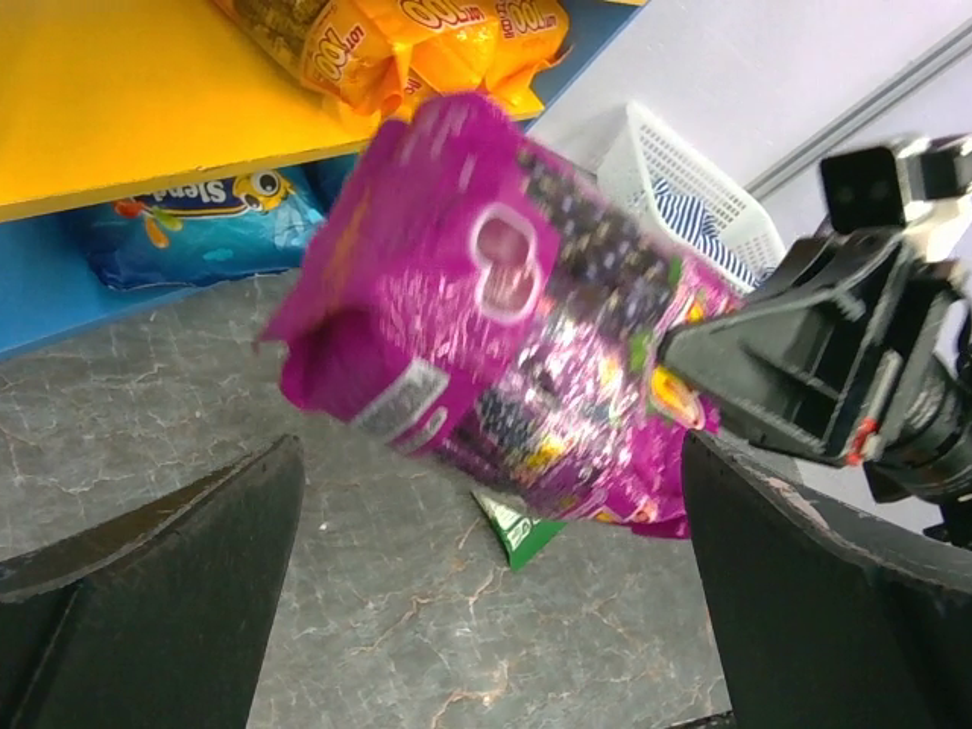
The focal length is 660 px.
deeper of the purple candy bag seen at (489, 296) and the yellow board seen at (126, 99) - The yellow board
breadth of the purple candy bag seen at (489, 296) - 136 mm
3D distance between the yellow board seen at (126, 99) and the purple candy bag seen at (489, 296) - 232 mm
